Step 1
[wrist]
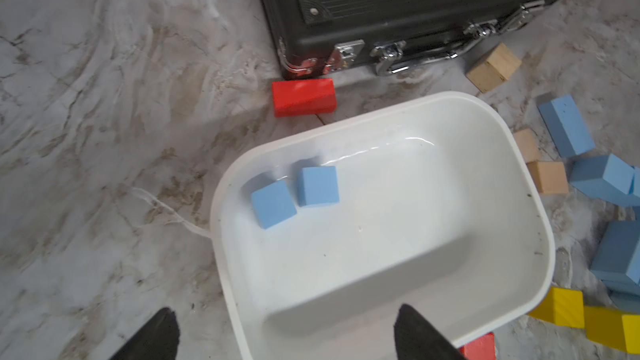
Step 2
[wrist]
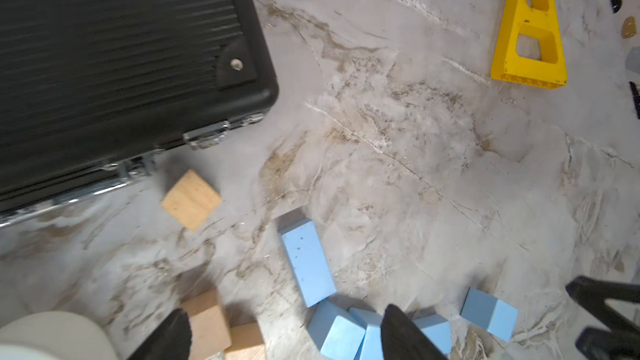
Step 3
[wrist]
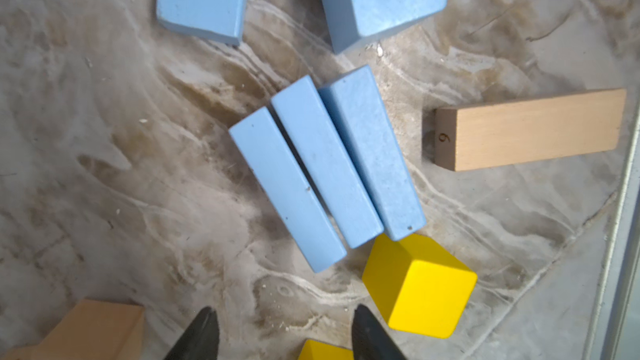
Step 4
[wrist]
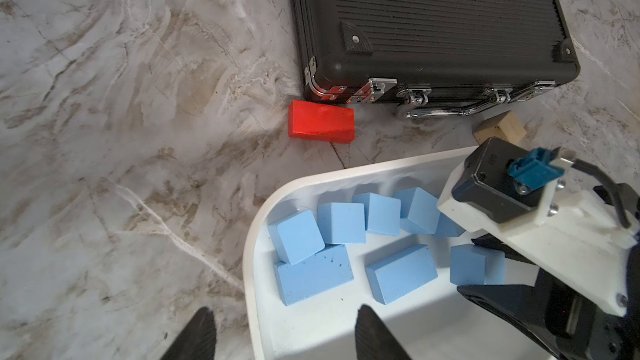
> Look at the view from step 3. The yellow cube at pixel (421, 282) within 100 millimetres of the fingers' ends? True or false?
True
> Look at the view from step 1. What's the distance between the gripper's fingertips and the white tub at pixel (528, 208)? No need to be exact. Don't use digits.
Two hundred twenty-seven millimetres
